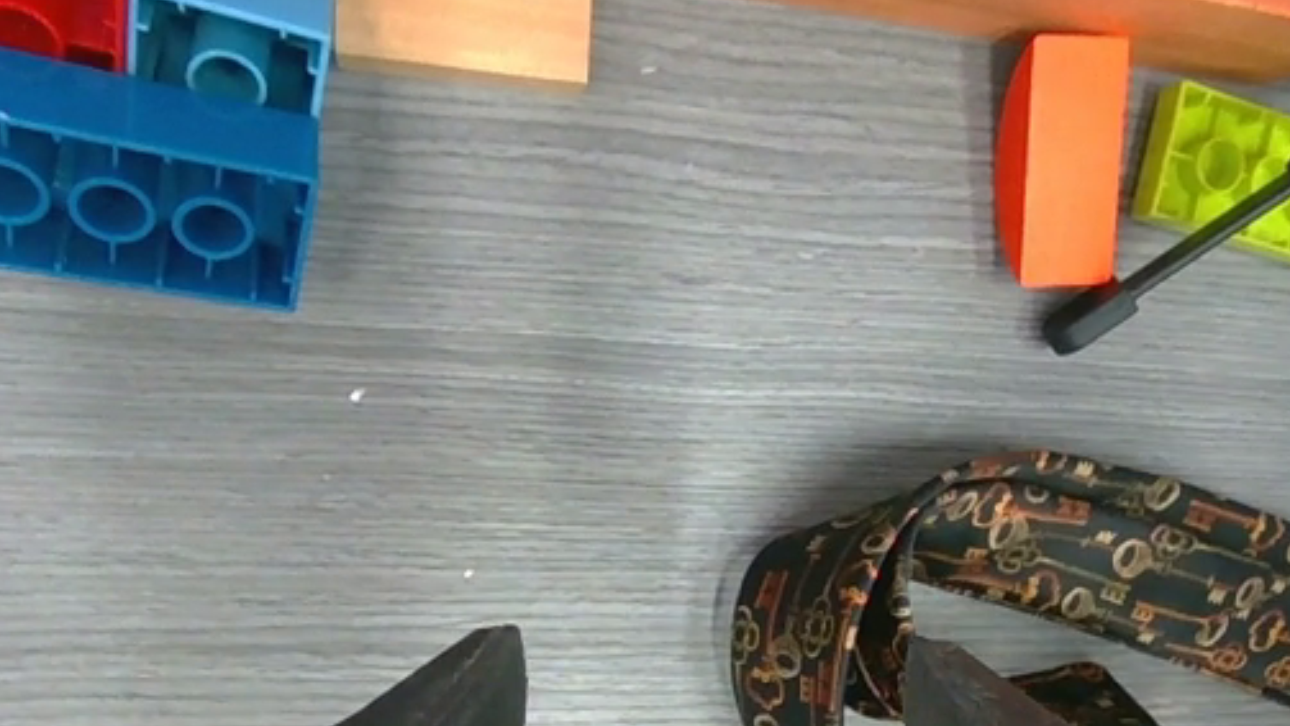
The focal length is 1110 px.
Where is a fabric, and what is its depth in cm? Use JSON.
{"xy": [1109, 550], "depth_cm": 27.1}
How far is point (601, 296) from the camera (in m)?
0.25
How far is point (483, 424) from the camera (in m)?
0.24
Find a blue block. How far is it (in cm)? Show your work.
Position in the image: (67, 170)
Endpoints: (75, 275), (106, 72)
Apparent size = sqrt((106 - 75)^2 + (275 - 72)^2) = 205 px
Physical size: about 3.6 cm
Distance = focal length * physical size / apparent size = 1110 * 3.6 / 205 = 19.5 cm
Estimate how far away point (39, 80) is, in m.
0.18
